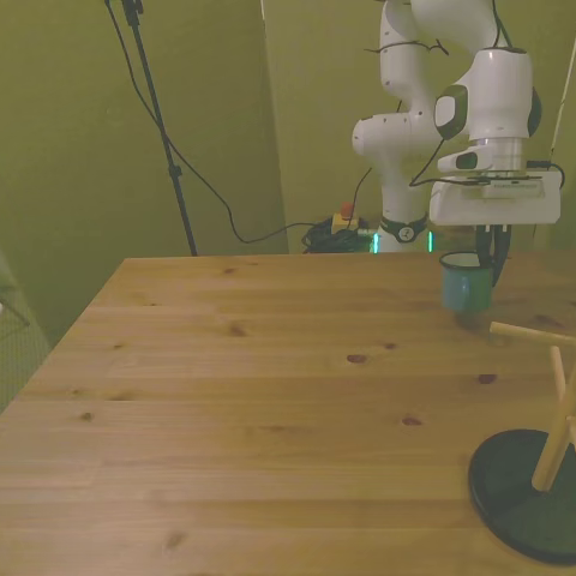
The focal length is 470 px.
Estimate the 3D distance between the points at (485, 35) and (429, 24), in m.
0.099
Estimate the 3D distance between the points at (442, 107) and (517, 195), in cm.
18.6
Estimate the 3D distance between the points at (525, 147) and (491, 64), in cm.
12.4
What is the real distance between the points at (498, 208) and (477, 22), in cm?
34.2
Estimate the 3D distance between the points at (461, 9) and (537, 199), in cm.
35.5
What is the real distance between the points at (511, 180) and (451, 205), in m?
0.093
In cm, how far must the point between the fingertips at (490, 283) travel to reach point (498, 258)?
4.4
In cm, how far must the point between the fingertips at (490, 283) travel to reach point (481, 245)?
6.6
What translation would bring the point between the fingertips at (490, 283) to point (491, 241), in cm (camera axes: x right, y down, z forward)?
-0.7, -6.5, -2.6
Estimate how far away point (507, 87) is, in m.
0.654
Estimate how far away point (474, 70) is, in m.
0.688
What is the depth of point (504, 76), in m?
0.653
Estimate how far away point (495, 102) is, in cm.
66.3
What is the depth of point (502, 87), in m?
0.655
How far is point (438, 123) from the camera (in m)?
0.771
